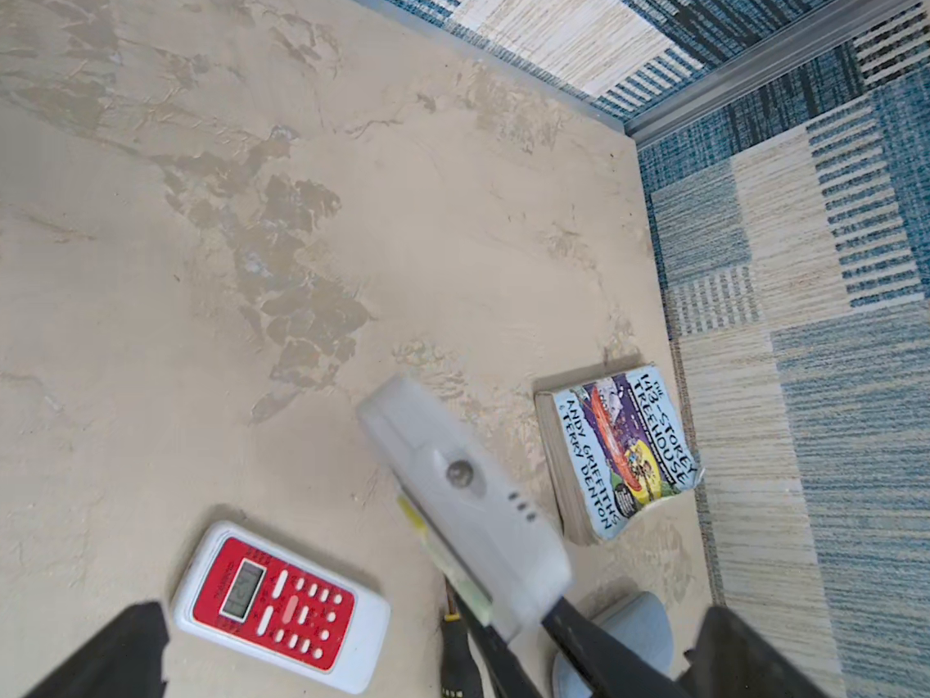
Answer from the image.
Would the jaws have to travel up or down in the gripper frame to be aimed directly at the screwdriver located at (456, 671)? down
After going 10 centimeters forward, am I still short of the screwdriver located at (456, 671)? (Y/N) Y
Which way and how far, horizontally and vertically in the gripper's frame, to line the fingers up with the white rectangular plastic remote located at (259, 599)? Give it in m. 0.094 meters to the left, 0.186 meters down
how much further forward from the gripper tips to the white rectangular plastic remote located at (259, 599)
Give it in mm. about 155 millimeters
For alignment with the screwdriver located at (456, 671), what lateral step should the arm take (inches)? 0.9 inches to the right
